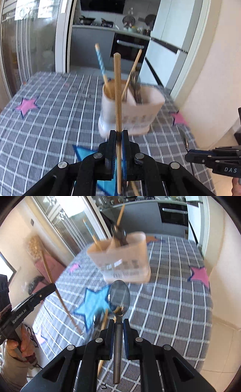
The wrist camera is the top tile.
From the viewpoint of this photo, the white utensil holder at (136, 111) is 25.7 cm away.
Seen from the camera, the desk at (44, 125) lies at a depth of 27.7 cm.
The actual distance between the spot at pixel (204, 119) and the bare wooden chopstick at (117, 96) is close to 54.2 cm.
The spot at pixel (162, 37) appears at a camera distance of 85.5 cm.
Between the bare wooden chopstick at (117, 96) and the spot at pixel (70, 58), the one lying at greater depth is the spot at pixel (70, 58).
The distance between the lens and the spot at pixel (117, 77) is 9.9 cm.
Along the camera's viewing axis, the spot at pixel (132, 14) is 184.6 cm out.
